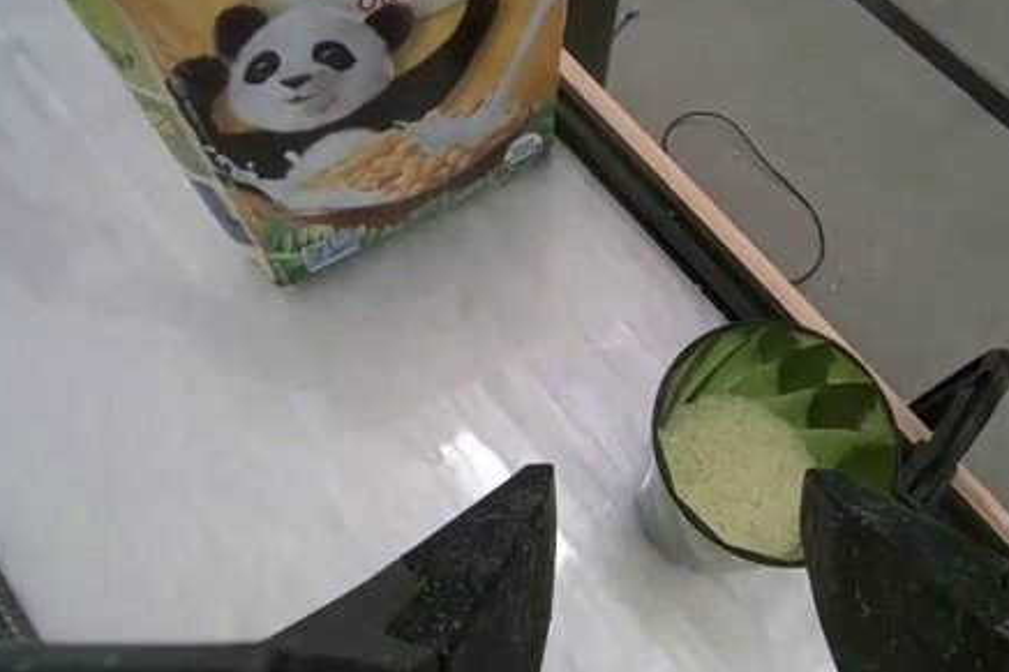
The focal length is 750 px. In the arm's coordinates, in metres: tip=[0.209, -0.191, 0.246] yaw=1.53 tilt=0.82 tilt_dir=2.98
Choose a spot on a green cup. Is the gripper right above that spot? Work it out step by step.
Green cup: pixel (763, 451)
Spot straight below the gripper: (566, 662)
Gap right in the picture ≈ 0.070 m
Gap up in the picture ≈ 0.072 m
Picture right, in the arm's axes = (cos(yaw), sin(yaw)) = (cos(1.53), sin(1.53)) = (0.041, 0.999)
Picture up, in the arm's axes = (-sin(yaw), cos(yaw)) = (-0.999, 0.041)
Move = gap right * picture right + gap up * picture up = 0.070 * (0.041, 0.999) + 0.072 * (-0.999, 0.041) = (-0.069, 0.073) m
Target = tip + move = (0.209, -0.191) + (-0.069, 0.073) = (0.140, -0.118) m
Length of the move = sqrt((-0.069)^2 + 0.073^2) = 0.100 m
Lined up (within 0.02 m)? 0.100 >= 0.02, so no
